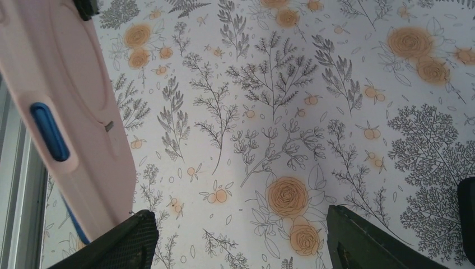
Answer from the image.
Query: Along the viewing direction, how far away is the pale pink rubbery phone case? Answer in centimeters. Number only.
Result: 7.3
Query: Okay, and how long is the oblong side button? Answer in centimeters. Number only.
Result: 1.9
